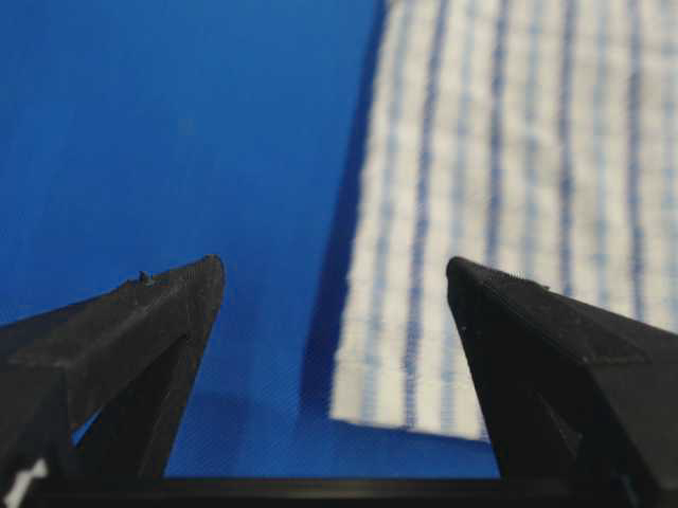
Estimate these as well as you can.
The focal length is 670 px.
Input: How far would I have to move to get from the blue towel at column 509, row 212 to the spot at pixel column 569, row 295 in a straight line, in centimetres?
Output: ~3.6 cm
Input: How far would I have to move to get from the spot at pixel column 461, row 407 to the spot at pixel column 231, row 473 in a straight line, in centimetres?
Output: ~7.7 cm
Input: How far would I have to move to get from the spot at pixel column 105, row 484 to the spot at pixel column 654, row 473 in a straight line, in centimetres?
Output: ~7.5 cm
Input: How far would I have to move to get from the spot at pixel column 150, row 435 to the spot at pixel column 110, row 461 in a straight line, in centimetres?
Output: ~0.8 cm
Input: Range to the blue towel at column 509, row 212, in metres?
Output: ~0.242 m
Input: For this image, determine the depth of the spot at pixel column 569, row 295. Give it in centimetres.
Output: ~23.7 cm
